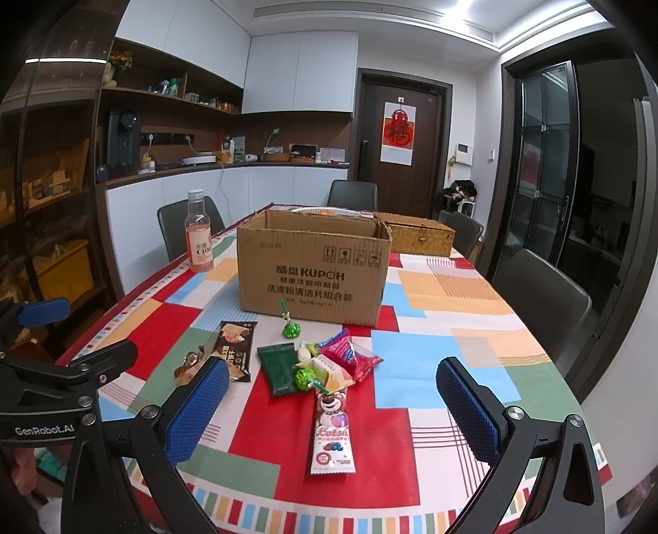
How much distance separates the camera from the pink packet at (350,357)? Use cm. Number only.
31.4
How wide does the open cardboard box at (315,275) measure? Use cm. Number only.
23.2
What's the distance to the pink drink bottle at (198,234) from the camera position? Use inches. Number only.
20.4
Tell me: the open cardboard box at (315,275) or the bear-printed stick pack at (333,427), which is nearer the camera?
bear-printed stick pack
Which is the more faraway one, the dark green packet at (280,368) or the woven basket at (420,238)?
woven basket
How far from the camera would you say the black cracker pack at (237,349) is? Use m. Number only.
0.321
